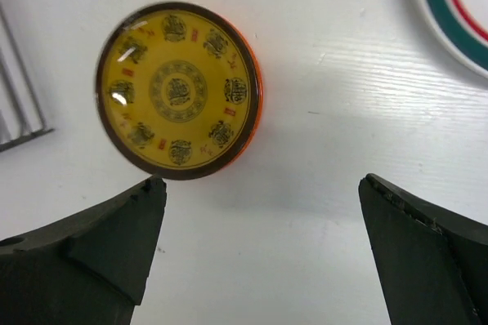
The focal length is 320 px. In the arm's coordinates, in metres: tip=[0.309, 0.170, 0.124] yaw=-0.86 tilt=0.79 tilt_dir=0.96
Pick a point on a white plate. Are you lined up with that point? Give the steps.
White plate: at (474, 6)
Going straight down, the gripper lands at: (297, 144)
Gap right in the image: about 0.128 m
Gap up in the image: about 0.102 m
Image right, in the arm's axes = (cos(yaw), sin(yaw)) = (cos(-0.86), sin(-0.86)) = (0.652, -0.758)
Image up, in the arm's axes = (-sin(yaw), cos(yaw)) = (0.758, 0.652)
Move = gap right * image right + gap up * image up = 0.128 * (0.652, -0.758) + 0.102 * (0.758, 0.652) = (0.161, -0.031) m
New position = tip + move = (0.309, 0.170) + (0.161, -0.031) = (0.470, 0.139) m
Length of the move = sqrt(0.161^2 + (-0.031)^2) = 0.164 m
Lined up (within 0.02 m)? 0.164 >= 0.02, so no
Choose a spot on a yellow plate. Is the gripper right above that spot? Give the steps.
Yellow plate: at (177, 90)
Going straight down, the gripper lands at: (297, 144)
Gap right in the image: about -0.103 m
Gap up in the image: about 0.047 m
Image right, in the arm's axes = (cos(yaw), sin(yaw)) = (cos(-0.86), sin(-0.86)) = (0.652, -0.758)
Image up, in the arm's axes = (-sin(yaw), cos(yaw)) = (0.758, 0.652)
Move = gap right * image right + gap up * image up = -0.103 * (0.652, -0.758) + 0.047 * (0.758, 0.652) = (-0.032, 0.109) m
New position = tip + move = (0.309, 0.170) + (-0.032, 0.109) = (0.277, 0.279) m
Length of the move = sqrt((-0.032)^2 + 0.109^2) = 0.114 m
Lined up (within 0.02 m)? 0.114 >= 0.02, so no
